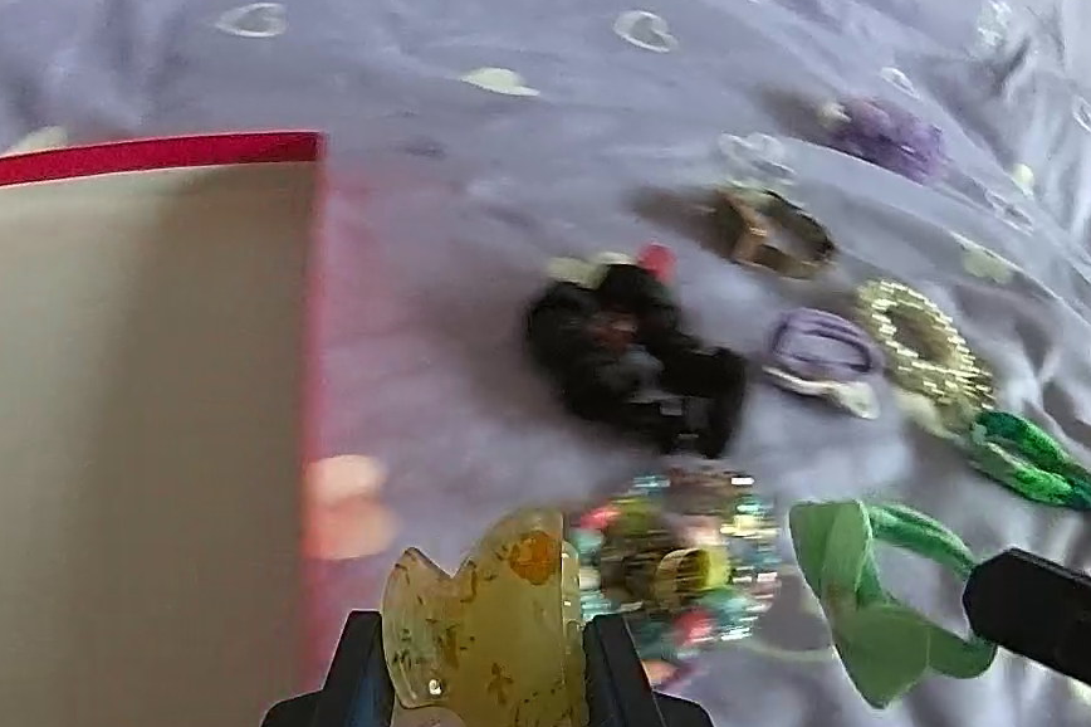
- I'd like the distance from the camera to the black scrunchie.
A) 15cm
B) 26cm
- B) 26cm
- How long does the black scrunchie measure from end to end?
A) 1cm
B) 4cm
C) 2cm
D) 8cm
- D) 8cm
